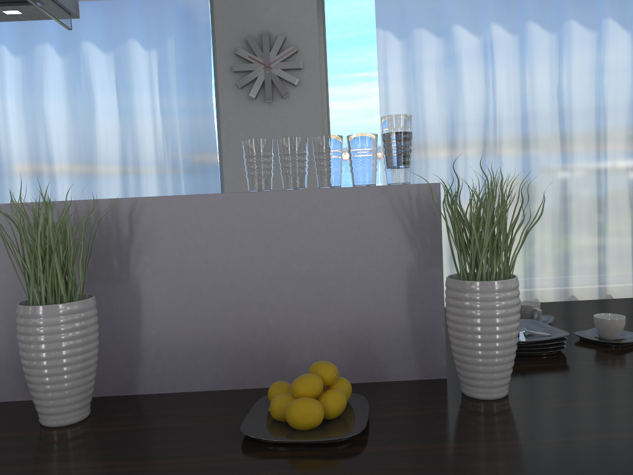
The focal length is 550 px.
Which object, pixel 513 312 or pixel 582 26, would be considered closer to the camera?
pixel 513 312

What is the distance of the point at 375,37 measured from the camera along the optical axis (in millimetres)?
4298

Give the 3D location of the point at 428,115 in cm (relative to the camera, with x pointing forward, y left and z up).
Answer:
(416, -85, 93)

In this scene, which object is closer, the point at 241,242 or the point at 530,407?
the point at 530,407

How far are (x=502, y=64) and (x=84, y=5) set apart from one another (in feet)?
10.4

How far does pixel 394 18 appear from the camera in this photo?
4.08 m

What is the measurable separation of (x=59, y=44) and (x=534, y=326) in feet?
12.8

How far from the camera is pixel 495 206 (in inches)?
166

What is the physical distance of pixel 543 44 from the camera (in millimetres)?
4108

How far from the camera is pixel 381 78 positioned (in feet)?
13.6

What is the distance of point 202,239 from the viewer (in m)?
1.23

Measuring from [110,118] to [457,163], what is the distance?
8.63 feet

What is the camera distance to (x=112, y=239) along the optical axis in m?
1.22

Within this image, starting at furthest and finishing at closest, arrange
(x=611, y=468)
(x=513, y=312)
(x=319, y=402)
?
1. (x=513, y=312)
2. (x=319, y=402)
3. (x=611, y=468)

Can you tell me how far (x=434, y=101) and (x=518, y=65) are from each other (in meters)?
0.68

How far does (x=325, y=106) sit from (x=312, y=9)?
0.71 meters

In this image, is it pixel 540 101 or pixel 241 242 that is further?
pixel 540 101

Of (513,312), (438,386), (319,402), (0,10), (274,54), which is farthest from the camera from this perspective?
(274,54)

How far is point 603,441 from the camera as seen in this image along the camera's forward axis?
2.96 feet

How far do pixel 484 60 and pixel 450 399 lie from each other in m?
3.54

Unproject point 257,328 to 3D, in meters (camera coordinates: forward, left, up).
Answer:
(1.24, 0.13, -0.21)

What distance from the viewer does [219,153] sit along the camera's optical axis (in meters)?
4.32

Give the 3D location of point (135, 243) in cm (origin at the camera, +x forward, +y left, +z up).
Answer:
(123, 40, -1)
